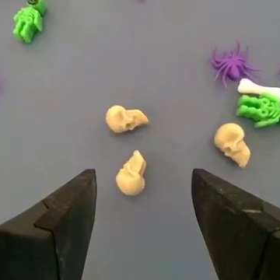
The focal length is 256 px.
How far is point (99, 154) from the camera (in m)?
0.156
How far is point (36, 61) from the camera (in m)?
0.180
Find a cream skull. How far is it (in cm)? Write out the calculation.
Location: (130, 174)
Opposite edges: (122, 192), (145, 161)
Size in the image = √((145 - 122)² + (192 - 161)²) = 39 px
Physical size ≈ 2.1 cm
Depth = focal length · physical size / size in the image = 256 · 2.1 / 39 = 13.8 cm
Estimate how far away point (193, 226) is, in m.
0.139
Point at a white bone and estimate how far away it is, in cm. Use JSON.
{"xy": [260, 88], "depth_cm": 14.9}
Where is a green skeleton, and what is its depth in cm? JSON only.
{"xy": [271, 111], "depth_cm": 14.1}
